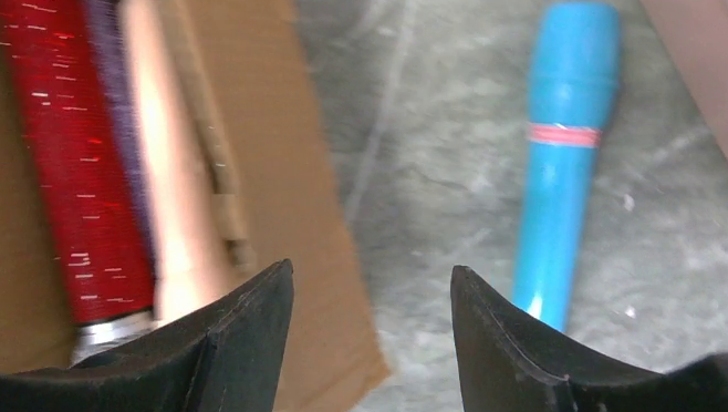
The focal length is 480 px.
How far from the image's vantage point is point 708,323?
273mm

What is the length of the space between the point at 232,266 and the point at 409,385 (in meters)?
0.145

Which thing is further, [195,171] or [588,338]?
[588,338]

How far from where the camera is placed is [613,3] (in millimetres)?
262

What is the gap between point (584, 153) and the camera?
24.2 cm

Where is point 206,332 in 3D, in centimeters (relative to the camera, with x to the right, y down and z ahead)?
(-2.9, 2.4, 9.0)

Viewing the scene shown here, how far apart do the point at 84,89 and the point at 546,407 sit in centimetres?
27.9

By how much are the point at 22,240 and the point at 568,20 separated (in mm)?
320

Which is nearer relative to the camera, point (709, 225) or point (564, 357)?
point (564, 357)

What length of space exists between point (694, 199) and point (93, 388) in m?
0.308

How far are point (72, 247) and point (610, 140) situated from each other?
29.9 centimetres

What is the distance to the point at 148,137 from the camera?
26.5 centimetres

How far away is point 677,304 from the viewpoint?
0.275 m

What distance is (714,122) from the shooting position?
24.3 cm

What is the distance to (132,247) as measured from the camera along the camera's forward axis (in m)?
0.261

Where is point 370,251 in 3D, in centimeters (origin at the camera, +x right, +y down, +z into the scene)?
(0.4, 3.0, 30.9)

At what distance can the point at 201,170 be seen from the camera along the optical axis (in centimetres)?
26.7

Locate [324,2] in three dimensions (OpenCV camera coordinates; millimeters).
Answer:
(-24, -123, 294)

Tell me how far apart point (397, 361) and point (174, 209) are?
6.64 inches

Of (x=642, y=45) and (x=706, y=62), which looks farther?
(x=642, y=45)

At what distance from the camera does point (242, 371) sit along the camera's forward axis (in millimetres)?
100

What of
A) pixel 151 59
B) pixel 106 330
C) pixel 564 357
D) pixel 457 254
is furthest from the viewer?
pixel 457 254

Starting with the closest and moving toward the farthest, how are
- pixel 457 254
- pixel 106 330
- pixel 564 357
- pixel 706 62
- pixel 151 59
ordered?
pixel 564 357 < pixel 706 62 < pixel 106 330 < pixel 151 59 < pixel 457 254
